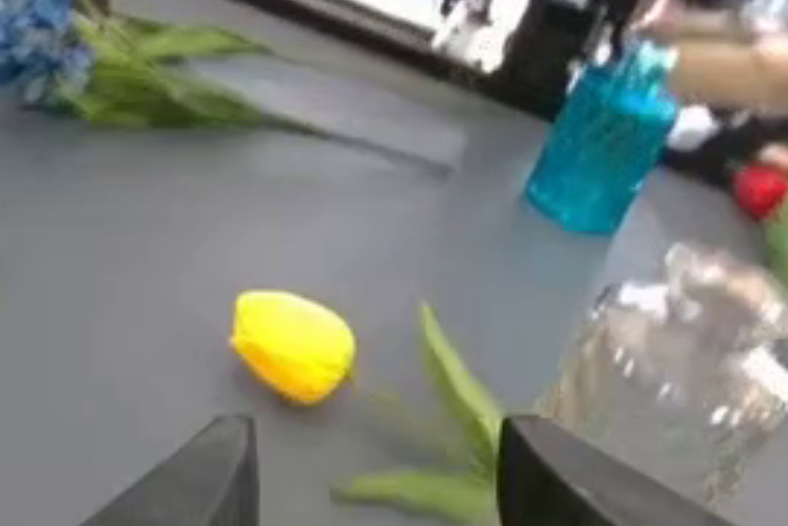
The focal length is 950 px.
Query: A bar sliding in from the left side of the image would reach which one last, the blue vase at <617, 115> or the pale green leaf at <453, 498>?
Result: the blue vase
Query: Of the pale green leaf at <453, 498> or the blue vase at <617, 115>, which would a left-moving sweep hit last?
Result: the pale green leaf
